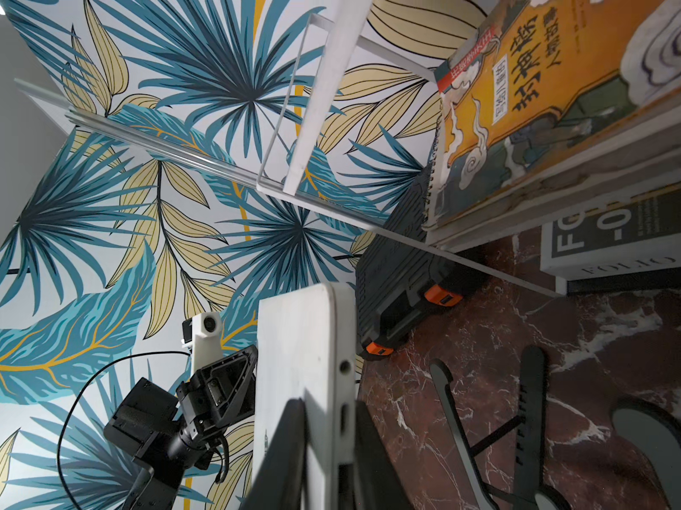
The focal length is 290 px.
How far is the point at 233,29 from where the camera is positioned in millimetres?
448

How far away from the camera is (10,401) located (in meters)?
0.59

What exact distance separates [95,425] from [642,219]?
3.228 ft

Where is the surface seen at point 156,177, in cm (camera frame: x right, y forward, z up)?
(-52.0, 77.6, 20.5)

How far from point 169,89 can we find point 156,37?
122mm

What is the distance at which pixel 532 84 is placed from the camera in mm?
199

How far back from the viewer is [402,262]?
1.948 feet

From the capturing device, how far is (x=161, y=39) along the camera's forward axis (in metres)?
0.49

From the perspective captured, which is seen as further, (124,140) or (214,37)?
(124,140)

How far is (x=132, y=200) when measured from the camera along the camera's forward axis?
0.74 metres

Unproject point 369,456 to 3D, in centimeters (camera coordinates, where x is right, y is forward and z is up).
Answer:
(0.6, 6.5, -4.2)

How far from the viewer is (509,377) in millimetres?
395

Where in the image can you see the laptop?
(298,344)

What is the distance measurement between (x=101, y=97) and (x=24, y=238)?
369 mm

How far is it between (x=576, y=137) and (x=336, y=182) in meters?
0.66

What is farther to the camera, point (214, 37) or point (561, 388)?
point (214, 37)

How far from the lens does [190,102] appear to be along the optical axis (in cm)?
62.2
